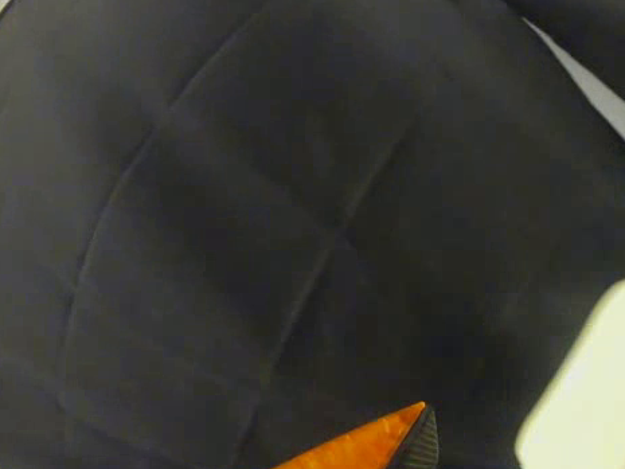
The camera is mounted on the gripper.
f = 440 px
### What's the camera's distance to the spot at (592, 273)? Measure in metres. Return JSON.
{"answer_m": 0.679}

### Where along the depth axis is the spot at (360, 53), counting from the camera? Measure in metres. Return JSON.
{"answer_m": 0.665}

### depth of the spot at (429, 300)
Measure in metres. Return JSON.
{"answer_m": 0.695}

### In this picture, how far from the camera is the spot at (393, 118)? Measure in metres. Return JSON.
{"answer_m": 0.677}

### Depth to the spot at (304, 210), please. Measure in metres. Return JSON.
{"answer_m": 0.679}

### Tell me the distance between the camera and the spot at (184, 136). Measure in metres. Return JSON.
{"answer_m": 0.657}

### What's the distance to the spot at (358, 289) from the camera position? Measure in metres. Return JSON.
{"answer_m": 0.688}

